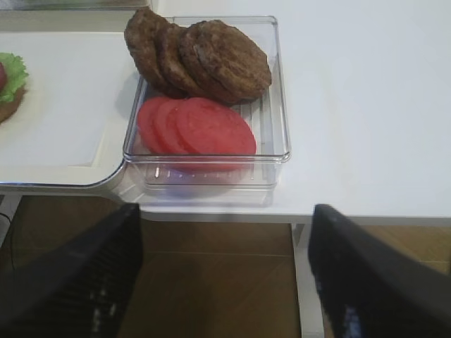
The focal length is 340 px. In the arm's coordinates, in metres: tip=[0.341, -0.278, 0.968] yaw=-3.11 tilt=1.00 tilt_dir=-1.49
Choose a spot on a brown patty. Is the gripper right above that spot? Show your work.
Brown patty: pixel (229, 55)
Going straight down, the gripper lands at: (240, 318)
Offset right in the picture ~ -0.004 m
Offset up in the picture ~ 0.233 m
Picture right, in the arm's axes = (cos(yaw), sin(yaw)) = (cos(-3.11), sin(-3.11)) = (-1.000, -0.032)
Picture up, in the arm's axes = (-sin(yaw), cos(yaw)) = (0.032, -1.000)
Move = offset right * picture right + offset up * picture up = -0.004 * (-1.000, -0.032) + 0.233 * (0.032, -1.000) = (0.011, -0.233) m
Target = tip + move = (0.341, -0.278) + (0.011, -0.233) = (0.352, -0.511) m
Length of the move = sqrt(0.011**2 + (-0.233)**2) = 0.233 m
Lined up (within 0.02 m)? 0.233 >= 0.02, so no
